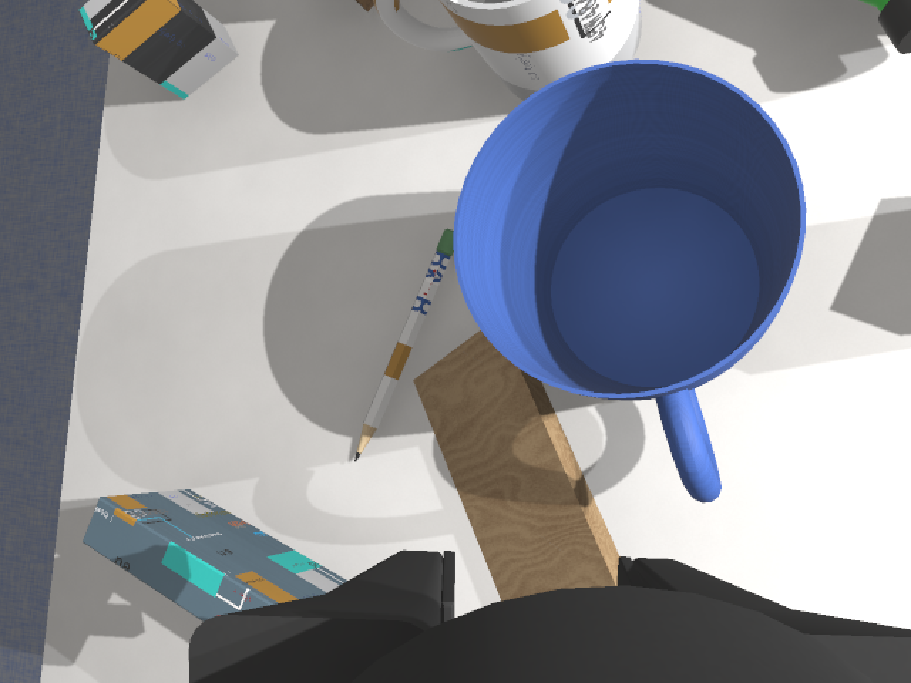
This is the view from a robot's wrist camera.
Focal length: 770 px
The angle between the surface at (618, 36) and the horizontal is 87°.
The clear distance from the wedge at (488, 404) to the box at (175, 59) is 20.1 cm.
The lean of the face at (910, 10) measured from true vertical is 47°.
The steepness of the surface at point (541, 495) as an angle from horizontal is 29°.
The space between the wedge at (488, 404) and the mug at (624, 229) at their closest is 1.2 cm.
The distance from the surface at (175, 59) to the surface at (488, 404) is 23.8 cm.
